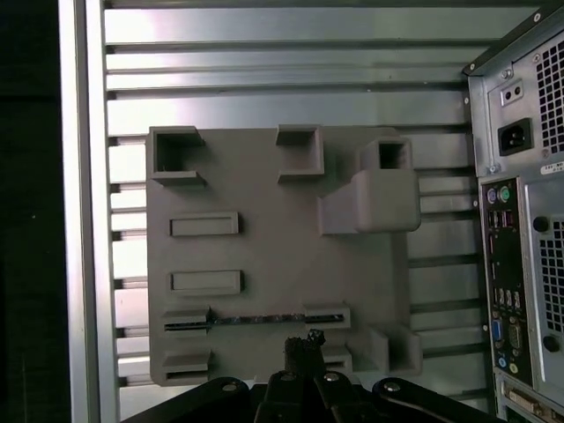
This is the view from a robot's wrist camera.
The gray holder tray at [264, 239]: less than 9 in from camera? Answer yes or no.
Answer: no
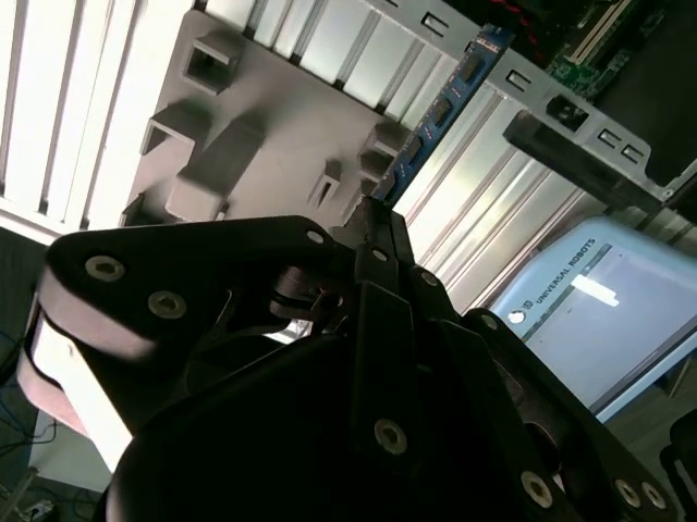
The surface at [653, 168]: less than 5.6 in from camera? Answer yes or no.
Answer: no
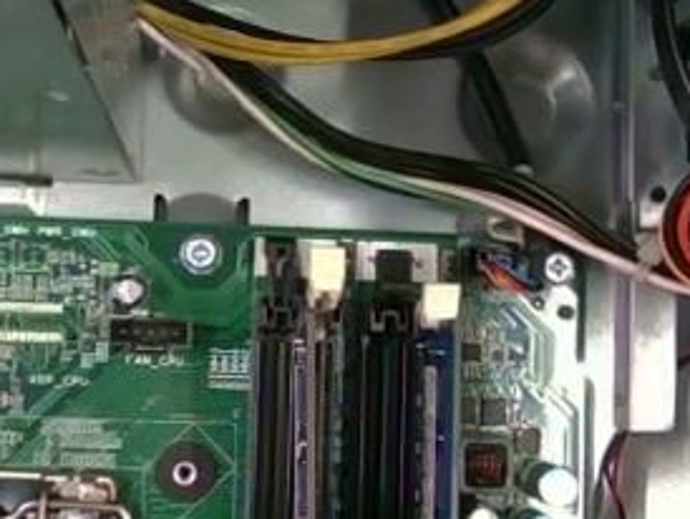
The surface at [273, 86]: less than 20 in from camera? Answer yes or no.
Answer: yes
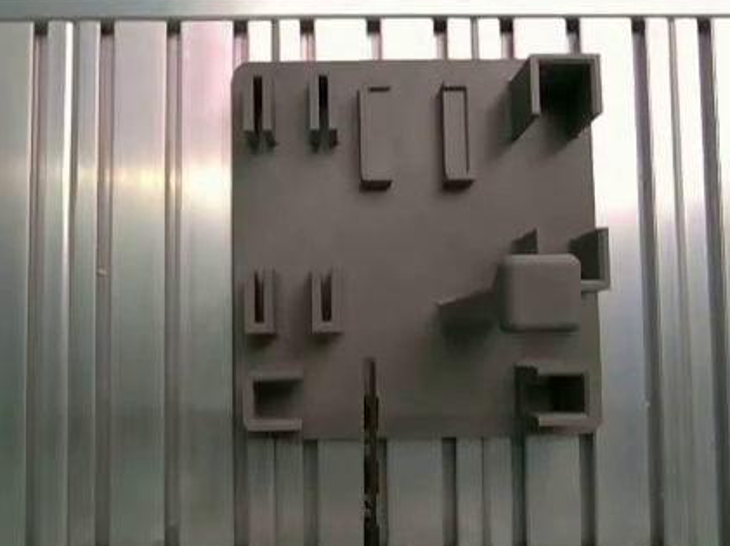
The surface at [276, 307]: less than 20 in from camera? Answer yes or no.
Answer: yes
